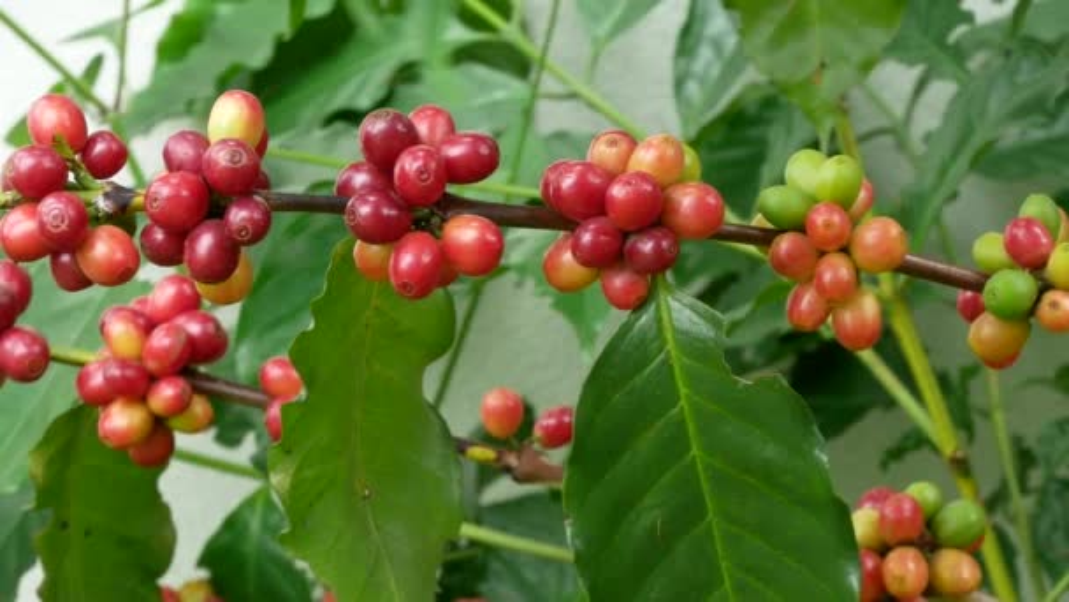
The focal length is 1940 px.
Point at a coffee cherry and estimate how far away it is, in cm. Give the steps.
Pixel: (693, 210)
Edge pixels: (665, 203), (723, 217)
Size in the image = sqrt((723 - 665)^2 + (217 - 203)^2) = 60 px
Actual size: about 1.4 cm
Depth = focal length * actual size / size in the image = 1940 * 1.4 / 60 = 45.3 cm
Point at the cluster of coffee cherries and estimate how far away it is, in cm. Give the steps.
Pixel: (211, 199)
Edge pixels: (201, 293), (232, 90)
Size in the image = sqrt((232 - 201)^2 + (293 - 90)^2) = 205 px
Actual size: about 4.6 cm
Depth = focal length * actual size / size in the image = 1940 * 4.6 / 205 = 43.5 cm
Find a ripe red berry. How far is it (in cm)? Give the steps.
Pixel: (415, 264)
Edge pixels: (410, 298), (421, 233)
Size in the image = sqrt((421 - 410)^2 + (298 - 233)^2) = 66 px
Actual size: about 1.5 cm
Depth = focal length * actual size / size in the image = 1940 * 1.5 / 66 = 44.1 cm
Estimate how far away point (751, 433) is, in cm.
48.5
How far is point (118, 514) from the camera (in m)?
0.60
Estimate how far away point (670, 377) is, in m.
0.49
